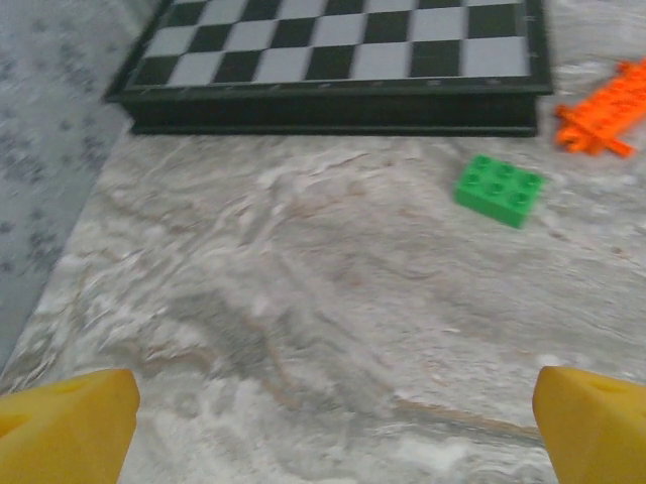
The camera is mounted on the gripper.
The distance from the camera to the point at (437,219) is 274 millimeters.
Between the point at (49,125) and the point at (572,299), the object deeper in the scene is the point at (49,125).
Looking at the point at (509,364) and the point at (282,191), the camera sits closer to the point at (509,364).
